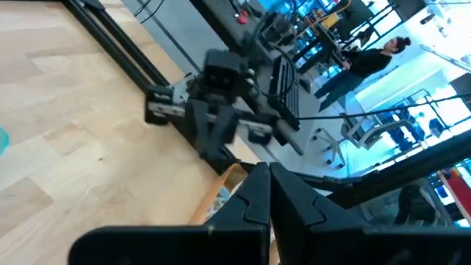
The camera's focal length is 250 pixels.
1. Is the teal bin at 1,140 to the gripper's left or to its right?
Hmm, left.
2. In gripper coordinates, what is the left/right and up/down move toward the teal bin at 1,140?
Shift 292 mm to the left and 58 mm down.
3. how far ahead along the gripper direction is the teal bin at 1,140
170 mm in the pointing direction.
